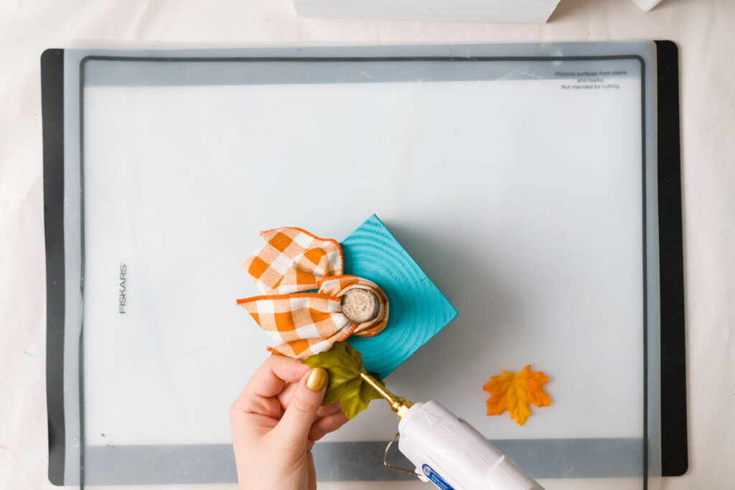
Input: What does the gingham fabric bow at [298, 307] measure across?
a) 0.069 metres
b) 0.100 metres
Output: b
Input: What size is the glue gun nozzle at [389, 396] along its longest edge?
a) 0.011 metres
b) 0.021 metres
c) 0.078 metres
d) 0.040 metres
Output: d
Input: width of the turquoise painted wood block at [401, 294]?
a) 0.081 metres
b) 0.057 metres
c) 0.040 metres
Output: a
Input: I need the width of the green artificial leaf at [344, 378].
a) 0.031 metres
b) 0.048 metres
Output: b
Input: Which one is deeper in the image, the green artificial leaf at [344, 378] or the craft mat at [339, 166]?
a) the craft mat
b) the green artificial leaf
Output: a
